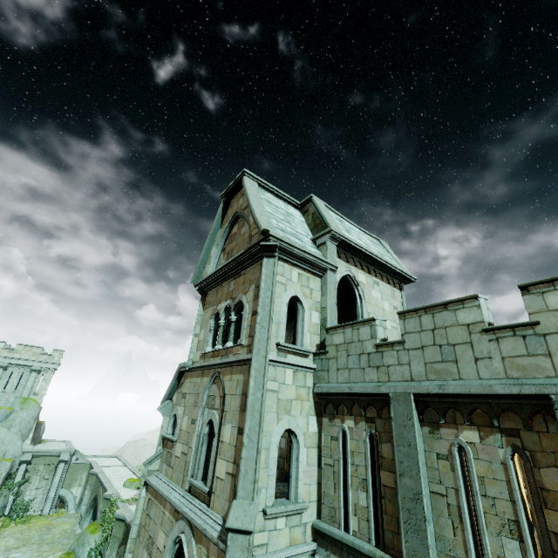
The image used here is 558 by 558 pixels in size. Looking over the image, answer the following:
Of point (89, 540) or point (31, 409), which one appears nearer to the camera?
point (89, 540)

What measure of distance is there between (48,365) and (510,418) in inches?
1755

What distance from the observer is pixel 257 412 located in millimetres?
7945

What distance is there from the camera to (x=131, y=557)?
1090cm

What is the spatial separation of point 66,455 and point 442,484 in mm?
41844

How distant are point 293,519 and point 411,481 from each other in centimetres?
367

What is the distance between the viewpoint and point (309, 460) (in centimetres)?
866

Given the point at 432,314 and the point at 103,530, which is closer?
the point at 432,314

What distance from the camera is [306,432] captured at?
891cm

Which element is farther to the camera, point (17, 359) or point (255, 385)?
point (17, 359)

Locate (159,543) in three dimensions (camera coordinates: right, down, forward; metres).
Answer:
(-4.06, 9.02, 9.51)

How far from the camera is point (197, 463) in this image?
9.72m

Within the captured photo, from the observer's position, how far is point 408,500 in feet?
20.5

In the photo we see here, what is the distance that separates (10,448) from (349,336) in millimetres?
40174

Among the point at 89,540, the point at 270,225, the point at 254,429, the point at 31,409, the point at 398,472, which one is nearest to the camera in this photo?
the point at 398,472

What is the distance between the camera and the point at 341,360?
9000 mm

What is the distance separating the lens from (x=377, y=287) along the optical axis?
14.1 metres

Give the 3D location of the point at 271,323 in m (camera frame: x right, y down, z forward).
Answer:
(-0.24, 1.48, 9.20)

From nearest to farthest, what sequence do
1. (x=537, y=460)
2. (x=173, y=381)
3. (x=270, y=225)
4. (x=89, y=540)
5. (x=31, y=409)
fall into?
(x=537, y=460), (x=270, y=225), (x=173, y=381), (x=89, y=540), (x=31, y=409)

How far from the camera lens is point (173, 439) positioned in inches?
451

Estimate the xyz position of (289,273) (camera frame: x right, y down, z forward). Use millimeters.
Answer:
(413, -215, 10562)

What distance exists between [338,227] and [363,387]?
23.7ft

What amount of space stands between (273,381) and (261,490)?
2.78m
